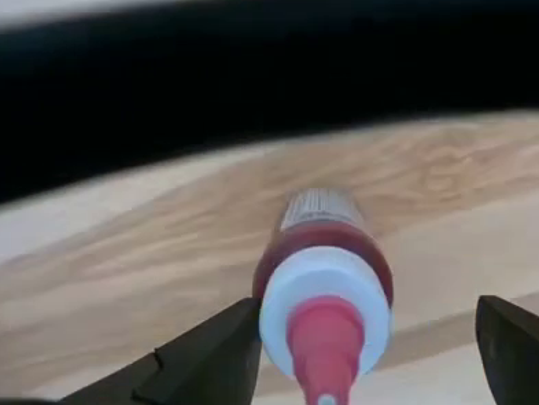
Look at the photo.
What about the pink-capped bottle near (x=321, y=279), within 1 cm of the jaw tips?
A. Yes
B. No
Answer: B
